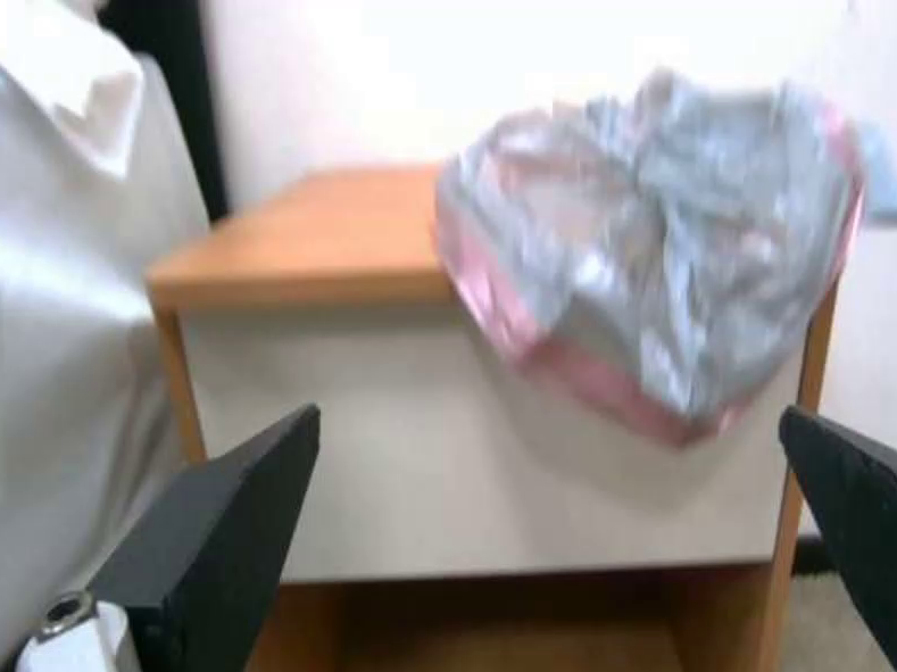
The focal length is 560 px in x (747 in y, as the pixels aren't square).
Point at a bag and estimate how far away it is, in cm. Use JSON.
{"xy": [657, 243], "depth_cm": 26.1}
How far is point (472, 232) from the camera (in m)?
0.28
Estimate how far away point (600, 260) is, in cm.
24.1
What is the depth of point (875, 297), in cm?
64.8
